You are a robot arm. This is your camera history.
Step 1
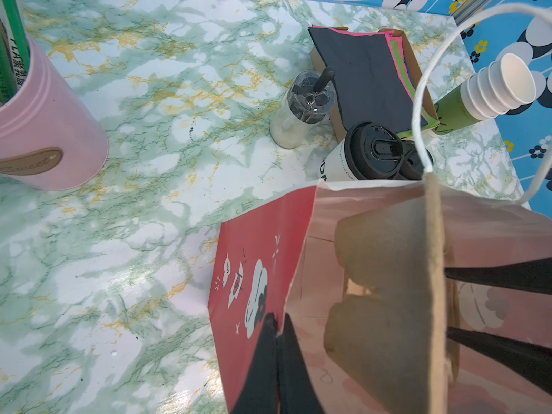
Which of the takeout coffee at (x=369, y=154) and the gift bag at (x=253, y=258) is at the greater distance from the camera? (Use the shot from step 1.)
the takeout coffee

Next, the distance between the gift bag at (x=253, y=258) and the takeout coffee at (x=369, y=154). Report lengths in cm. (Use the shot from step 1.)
21.7 cm

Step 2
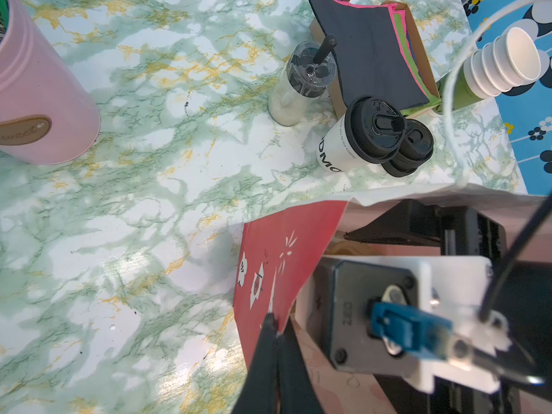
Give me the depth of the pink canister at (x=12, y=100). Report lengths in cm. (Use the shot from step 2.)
17.3 cm

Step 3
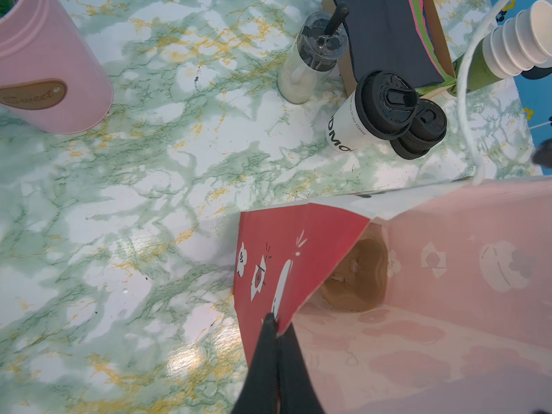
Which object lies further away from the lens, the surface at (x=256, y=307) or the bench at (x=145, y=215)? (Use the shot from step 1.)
the bench at (x=145, y=215)

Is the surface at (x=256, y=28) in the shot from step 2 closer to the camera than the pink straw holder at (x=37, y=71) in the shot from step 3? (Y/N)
N

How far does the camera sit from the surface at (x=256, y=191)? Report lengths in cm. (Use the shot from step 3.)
35.0 cm

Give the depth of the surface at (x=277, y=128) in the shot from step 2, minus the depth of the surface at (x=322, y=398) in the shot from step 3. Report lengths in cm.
21.6 cm

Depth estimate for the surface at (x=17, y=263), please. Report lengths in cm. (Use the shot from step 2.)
25.7 cm

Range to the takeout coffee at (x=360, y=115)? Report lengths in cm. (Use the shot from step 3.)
29.0 cm

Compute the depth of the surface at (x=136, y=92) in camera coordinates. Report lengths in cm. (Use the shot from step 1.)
33.2 cm

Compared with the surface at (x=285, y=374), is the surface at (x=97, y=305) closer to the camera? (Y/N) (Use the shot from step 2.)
N

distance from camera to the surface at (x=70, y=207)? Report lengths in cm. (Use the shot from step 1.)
28.7 cm

